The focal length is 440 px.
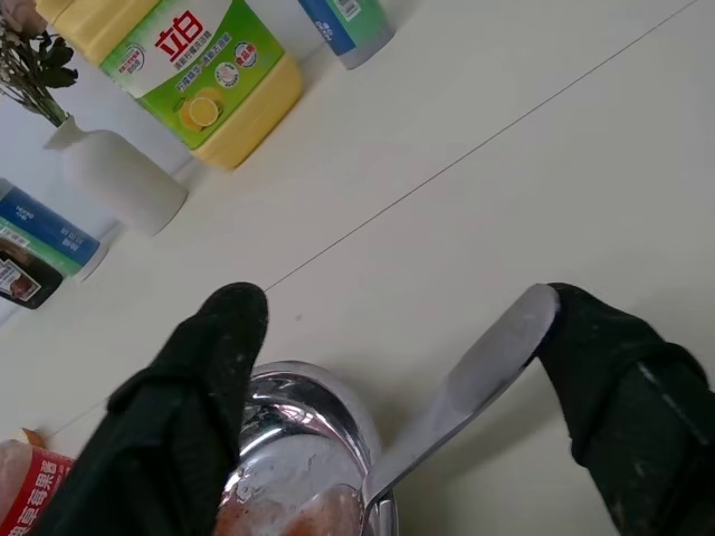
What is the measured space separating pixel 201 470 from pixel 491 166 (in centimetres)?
20.0

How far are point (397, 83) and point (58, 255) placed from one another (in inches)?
20.92

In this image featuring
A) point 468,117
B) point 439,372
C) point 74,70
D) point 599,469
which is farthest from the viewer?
point 74,70

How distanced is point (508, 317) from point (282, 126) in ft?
1.42

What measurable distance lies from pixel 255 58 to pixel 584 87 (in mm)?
346

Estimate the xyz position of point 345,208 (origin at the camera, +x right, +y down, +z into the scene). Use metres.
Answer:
(-0.004, -0.039, 0.292)

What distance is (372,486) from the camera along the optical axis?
0.13 metres

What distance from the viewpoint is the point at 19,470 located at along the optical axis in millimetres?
218

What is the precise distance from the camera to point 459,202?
223 millimetres

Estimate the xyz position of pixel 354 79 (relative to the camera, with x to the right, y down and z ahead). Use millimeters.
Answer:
(3, -184, 428)

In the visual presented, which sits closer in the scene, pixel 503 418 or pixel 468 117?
pixel 503 418

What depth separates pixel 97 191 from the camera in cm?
50.4

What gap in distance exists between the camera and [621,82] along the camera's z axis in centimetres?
20.4

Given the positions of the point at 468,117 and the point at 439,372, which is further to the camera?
the point at 468,117

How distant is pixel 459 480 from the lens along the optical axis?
0.454 ft

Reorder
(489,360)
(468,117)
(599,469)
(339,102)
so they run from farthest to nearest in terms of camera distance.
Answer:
1. (339,102)
2. (468,117)
3. (489,360)
4. (599,469)

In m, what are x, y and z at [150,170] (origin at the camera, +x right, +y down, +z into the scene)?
(-0.241, -0.116, 0.522)

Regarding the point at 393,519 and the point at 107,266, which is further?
the point at 107,266

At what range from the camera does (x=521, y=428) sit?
0.450 ft

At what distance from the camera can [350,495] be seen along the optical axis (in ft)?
0.49

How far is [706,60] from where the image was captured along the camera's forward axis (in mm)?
181

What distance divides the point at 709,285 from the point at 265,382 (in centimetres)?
16.3

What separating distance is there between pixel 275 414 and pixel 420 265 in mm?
96
